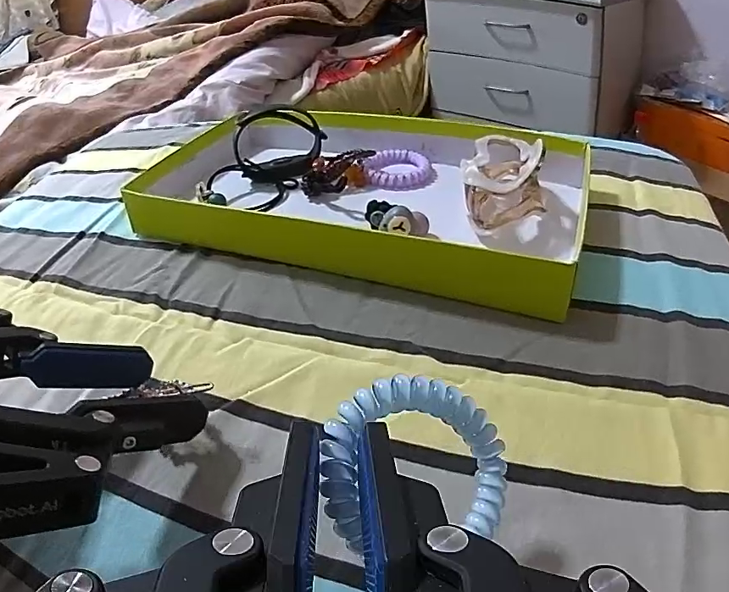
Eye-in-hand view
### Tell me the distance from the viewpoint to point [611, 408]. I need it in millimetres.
Point [611, 408] sits about 190 millimetres away.

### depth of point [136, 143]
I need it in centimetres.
The depth is 48.2 centimetres.

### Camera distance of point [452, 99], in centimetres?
Estimated at 108.6 centimetres.

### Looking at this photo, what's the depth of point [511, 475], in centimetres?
17.3 centimetres or so.

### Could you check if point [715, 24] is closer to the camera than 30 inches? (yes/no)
No.

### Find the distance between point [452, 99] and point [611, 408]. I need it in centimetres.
roughly 102.0 centimetres

